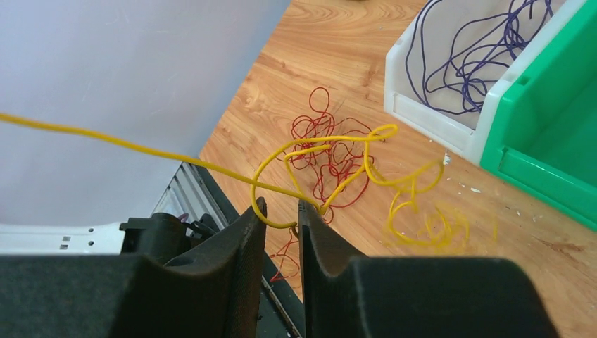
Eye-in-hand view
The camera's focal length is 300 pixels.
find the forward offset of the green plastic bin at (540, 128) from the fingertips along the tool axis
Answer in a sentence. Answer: The along-axis distance from the fingertips to the green plastic bin at (540, 128) works out to 10.2 centimetres.
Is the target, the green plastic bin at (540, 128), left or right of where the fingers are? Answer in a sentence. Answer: The side of the gripper that the green plastic bin at (540, 128) is on is the right.
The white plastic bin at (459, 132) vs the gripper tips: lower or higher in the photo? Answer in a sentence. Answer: The white plastic bin at (459, 132) is higher in the photo.
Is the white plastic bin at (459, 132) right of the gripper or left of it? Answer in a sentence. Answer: With the gripper as reference, the white plastic bin at (459, 132) sits to the right.
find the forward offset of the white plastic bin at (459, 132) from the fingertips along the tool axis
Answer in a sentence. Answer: Projected onto the approach axis, the distance from the fingertips to the white plastic bin at (459, 132) comes to 11.1 centimetres.
